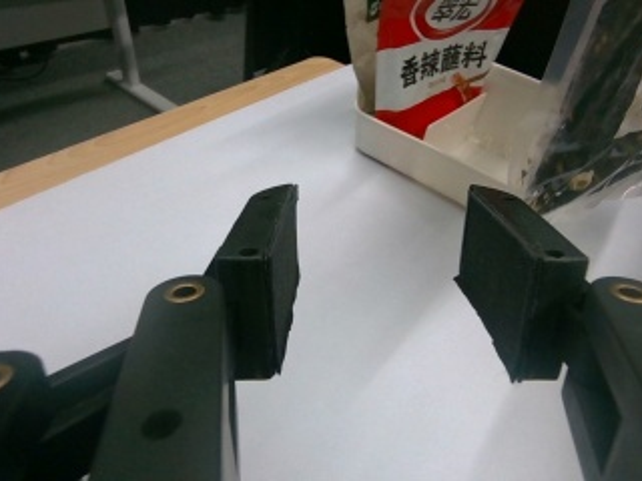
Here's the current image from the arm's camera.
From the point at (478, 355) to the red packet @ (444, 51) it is 28.8 centimeters.
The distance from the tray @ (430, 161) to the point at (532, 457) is 25.8 centimeters.
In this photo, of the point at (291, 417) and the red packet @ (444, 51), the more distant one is the red packet @ (444, 51).
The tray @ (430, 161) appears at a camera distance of 40.5 centimeters.
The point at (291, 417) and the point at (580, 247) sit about 31.0 centimeters from each other.
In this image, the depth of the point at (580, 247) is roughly 39.2 centimeters.
